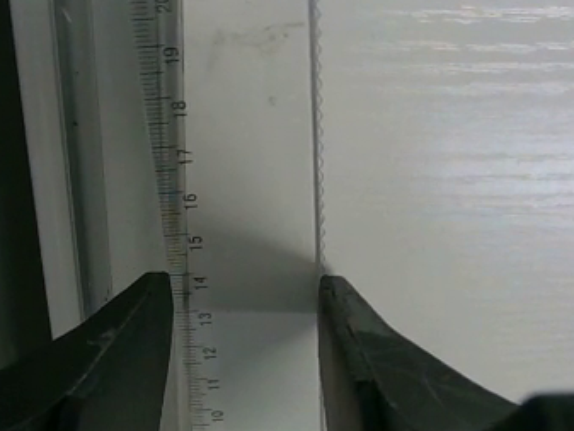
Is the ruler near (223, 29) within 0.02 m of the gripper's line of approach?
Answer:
no
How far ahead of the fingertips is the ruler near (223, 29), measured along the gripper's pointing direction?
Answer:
Still 0.9 in.
